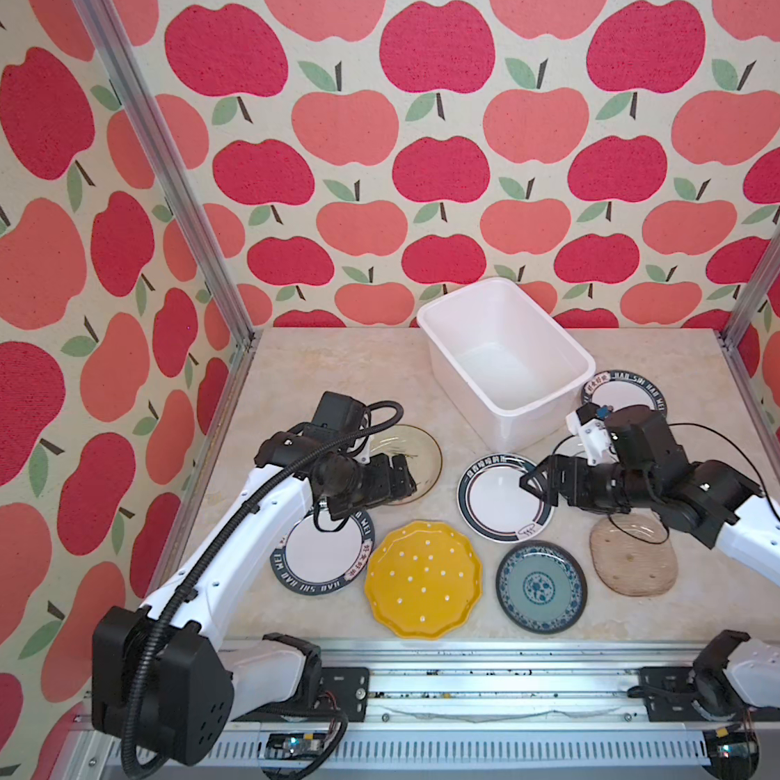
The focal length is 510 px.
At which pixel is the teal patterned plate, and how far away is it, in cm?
(542, 586), 85.6 cm
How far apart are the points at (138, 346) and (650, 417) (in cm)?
83.8
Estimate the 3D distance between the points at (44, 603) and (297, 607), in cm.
33.6
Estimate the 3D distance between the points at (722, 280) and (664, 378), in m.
0.263
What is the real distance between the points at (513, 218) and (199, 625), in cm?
88.8
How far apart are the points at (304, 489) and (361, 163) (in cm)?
67.0
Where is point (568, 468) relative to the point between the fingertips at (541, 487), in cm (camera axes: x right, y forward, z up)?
2.2, -8.3, 4.2
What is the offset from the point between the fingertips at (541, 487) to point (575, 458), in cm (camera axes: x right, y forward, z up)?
2.9, -9.4, 5.8
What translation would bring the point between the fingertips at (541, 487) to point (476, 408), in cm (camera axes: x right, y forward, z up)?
-9.3, 13.2, 11.2
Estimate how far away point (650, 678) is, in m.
0.766
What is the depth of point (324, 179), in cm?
98.3
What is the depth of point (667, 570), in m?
0.866
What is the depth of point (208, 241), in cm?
105.4
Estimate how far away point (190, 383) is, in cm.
104.7
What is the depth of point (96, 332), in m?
0.764
